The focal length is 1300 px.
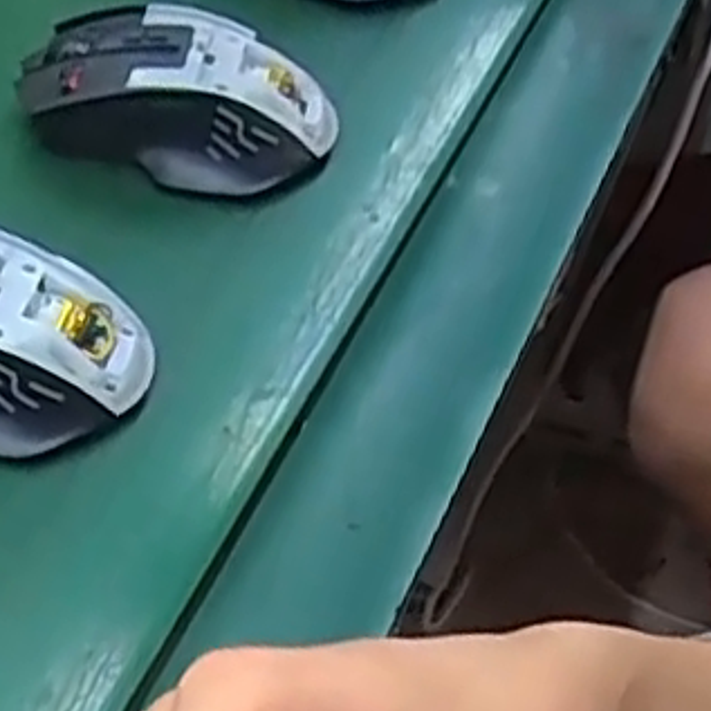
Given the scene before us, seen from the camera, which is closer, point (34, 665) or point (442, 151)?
point (34, 665)

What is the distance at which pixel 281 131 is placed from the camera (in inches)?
18.70

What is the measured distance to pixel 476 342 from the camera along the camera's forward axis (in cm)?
45.7

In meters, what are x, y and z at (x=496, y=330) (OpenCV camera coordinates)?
(0.048, -0.008, 0.463)

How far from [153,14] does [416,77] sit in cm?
11.2

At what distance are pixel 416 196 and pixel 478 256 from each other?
0.04 metres

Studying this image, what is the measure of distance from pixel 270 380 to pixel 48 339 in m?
0.08

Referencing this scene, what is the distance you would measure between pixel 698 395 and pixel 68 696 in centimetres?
48.0

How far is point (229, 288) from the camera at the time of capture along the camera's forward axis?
17.68 inches

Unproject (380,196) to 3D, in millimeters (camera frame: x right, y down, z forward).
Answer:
(8, -58, 492)

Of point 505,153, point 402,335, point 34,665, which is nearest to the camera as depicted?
point 34,665

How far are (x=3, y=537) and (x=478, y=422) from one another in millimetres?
161

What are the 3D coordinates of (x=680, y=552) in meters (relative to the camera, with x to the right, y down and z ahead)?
(0.312, 0.194, 1.305)

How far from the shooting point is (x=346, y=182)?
1.622 feet

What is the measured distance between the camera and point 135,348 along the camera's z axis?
0.41 metres

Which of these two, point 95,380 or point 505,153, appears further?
point 505,153

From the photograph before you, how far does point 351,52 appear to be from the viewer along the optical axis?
21.07 inches

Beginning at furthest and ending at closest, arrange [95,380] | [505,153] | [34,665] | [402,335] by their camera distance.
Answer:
1. [505,153]
2. [402,335]
3. [95,380]
4. [34,665]

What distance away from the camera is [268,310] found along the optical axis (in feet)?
1.47

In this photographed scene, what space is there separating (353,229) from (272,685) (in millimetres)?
282

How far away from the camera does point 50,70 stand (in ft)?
1.56

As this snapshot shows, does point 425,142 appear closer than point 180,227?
No

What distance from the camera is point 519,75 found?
0.53 metres
